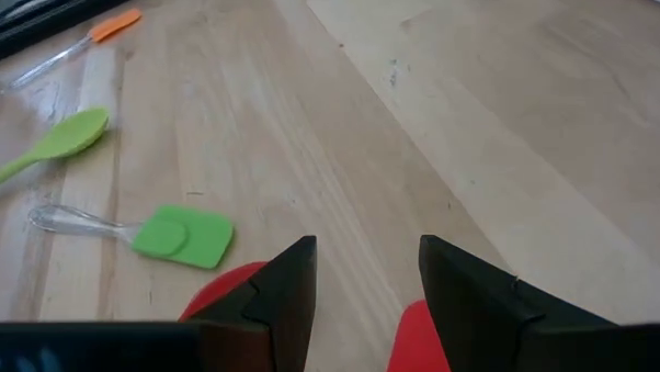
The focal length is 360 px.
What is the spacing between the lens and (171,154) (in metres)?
0.252

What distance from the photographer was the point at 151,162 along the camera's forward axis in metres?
0.252

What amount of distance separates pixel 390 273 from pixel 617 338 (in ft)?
0.392

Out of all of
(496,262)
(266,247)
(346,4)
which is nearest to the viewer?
(496,262)

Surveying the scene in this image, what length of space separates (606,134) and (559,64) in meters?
0.057

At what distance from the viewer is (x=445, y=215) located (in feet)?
0.547

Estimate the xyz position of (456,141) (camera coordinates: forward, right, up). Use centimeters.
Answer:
(19.0, 6.8, 2.4)

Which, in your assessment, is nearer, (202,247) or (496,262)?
(496,262)

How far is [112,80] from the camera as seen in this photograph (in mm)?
345

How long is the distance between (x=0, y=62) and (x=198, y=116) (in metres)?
0.387

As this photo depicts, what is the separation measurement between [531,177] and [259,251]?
138 mm

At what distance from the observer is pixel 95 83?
350 mm

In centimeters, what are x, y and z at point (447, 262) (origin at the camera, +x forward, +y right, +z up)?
(8.4, 2.8, -1.8)

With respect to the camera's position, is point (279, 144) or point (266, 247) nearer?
point (266, 247)

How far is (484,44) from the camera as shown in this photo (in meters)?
0.229

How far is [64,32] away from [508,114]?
537mm

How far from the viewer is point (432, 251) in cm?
9.3

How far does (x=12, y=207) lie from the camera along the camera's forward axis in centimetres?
26.6

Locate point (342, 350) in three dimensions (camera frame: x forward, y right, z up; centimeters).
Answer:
(14.4, 0.5, -6.8)

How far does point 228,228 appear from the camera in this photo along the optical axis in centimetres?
19.7

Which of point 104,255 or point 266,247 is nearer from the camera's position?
point 266,247

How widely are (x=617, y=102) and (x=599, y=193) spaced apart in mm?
58

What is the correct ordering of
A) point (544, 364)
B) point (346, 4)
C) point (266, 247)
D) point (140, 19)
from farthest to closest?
point (140, 19)
point (346, 4)
point (266, 247)
point (544, 364)
